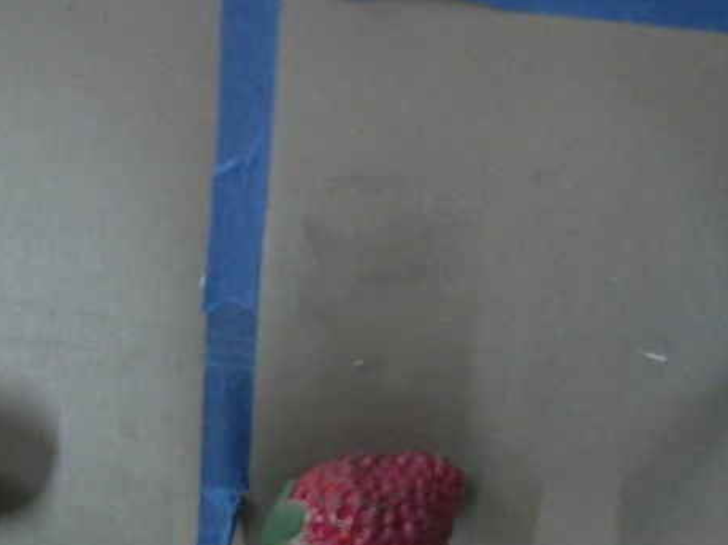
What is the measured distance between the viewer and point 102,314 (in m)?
0.143

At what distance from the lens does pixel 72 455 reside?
5.85 inches

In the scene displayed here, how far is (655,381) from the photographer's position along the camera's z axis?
15.0cm

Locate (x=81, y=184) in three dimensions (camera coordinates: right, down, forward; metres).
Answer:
(-0.053, -0.016, 0.137)

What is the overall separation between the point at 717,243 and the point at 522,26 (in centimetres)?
5.7

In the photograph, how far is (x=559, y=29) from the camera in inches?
5.33

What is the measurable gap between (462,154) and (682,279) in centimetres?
5.1

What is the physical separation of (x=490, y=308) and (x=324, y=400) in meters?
0.038

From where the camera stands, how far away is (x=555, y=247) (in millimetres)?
144

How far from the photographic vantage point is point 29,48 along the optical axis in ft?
0.434

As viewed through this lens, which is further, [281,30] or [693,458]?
[693,458]

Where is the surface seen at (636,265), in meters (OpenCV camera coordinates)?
(0.053, -0.001, 0.145)

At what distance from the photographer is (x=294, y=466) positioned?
0.151m

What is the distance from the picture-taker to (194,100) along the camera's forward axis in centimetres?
13.5

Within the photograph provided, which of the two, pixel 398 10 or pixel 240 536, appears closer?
pixel 398 10

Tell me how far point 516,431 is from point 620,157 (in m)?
0.058

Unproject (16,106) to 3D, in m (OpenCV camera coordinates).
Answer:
(-0.063, -0.030, 0.134)

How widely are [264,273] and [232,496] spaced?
0.160 ft

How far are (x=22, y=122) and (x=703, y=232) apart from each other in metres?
0.130

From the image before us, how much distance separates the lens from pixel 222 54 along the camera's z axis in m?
0.134
